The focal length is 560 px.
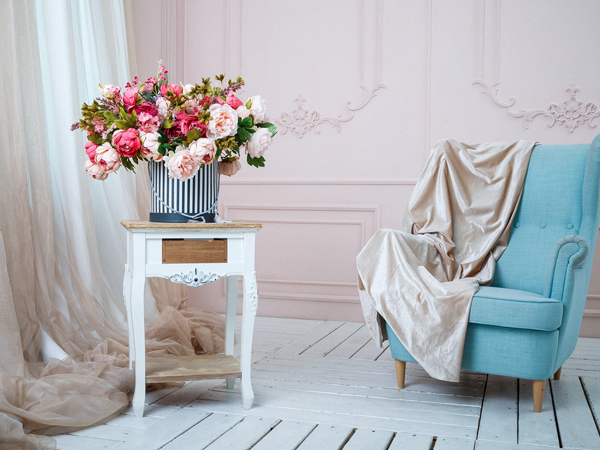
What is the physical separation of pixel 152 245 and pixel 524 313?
124cm

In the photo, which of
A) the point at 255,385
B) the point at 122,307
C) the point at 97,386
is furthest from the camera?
the point at 122,307

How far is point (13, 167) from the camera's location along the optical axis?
2131mm

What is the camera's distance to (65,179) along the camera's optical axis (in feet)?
7.92

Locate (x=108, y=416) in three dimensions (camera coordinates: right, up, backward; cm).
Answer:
(-60, -60, -175)

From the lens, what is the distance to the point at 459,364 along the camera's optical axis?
6.49ft

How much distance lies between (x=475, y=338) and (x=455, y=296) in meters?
0.17

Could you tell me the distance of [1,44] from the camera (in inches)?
83.3

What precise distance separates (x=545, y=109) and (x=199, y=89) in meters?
2.27

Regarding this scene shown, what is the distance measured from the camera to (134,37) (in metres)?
3.26

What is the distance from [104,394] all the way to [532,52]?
288 centimetres

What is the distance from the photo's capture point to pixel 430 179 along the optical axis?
8.37ft

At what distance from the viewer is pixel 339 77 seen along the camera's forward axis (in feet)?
11.7

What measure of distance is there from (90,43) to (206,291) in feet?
5.93

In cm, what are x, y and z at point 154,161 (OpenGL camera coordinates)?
(-47, 21, -178)

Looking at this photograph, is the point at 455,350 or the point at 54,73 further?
the point at 54,73

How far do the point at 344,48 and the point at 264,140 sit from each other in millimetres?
1925

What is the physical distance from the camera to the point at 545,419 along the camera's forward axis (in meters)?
1.86

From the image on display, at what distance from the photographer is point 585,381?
7.61 feet

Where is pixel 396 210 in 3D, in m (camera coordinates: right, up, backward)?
(0.59, 0.09, -3.46)

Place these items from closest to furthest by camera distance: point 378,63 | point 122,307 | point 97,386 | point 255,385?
1. point 97,386
2. point 255,385
3. point 122,307
4. point 378,63

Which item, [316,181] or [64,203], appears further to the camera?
[316,181]
